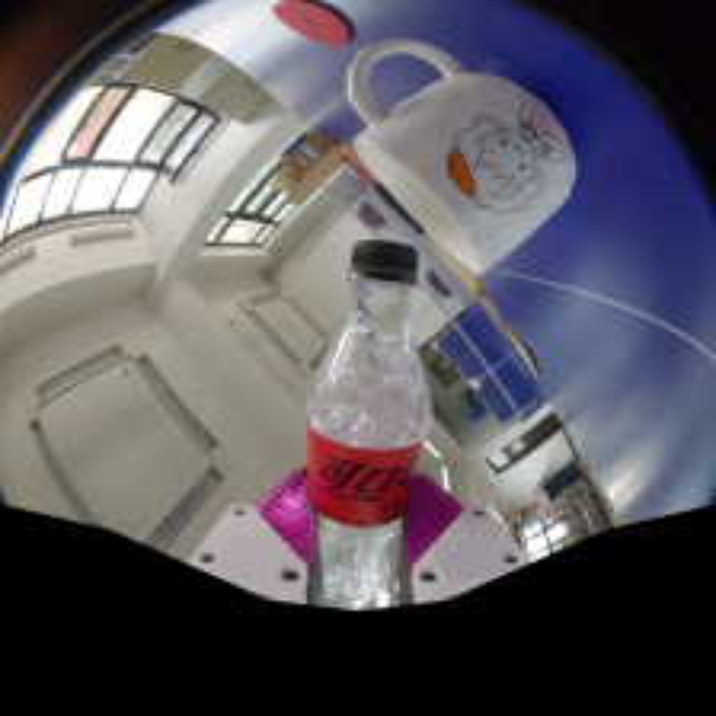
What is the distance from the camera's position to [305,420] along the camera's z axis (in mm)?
3364

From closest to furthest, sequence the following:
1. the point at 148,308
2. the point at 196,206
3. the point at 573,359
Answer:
the point at 573,359 → the point at 196,206 → the point at 148,308

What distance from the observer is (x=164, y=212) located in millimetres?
2634

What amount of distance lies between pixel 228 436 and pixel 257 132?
3602 millimetres

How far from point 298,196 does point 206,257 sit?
13.002 ft

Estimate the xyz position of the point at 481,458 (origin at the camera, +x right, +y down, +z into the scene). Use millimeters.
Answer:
(3603, 2986, 7283)

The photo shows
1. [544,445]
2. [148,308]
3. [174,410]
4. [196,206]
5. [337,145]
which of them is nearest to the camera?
[337,145]

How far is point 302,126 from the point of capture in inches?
94.39

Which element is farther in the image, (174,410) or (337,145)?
(174,410)

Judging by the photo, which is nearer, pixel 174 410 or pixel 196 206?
pixel 174 410

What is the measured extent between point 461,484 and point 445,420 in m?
3.015

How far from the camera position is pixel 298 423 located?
331.1 centimetres

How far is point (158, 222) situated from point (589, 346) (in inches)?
176.57

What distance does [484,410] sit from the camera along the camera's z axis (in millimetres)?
8363

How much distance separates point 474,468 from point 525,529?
3.197 meters

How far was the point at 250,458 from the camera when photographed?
3.135 meters

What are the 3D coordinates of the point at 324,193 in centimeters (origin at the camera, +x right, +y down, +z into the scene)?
(-74.2, -356.2, 531.1)

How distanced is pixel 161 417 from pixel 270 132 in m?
3.342

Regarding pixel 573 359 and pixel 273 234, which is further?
pixel 273 234

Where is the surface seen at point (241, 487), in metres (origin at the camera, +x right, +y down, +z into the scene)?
(-1.345, 1.495, 2.755)

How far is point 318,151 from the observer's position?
67.1cm

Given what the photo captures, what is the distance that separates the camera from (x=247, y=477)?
290.7cm

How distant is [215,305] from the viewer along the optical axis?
174.12 inches
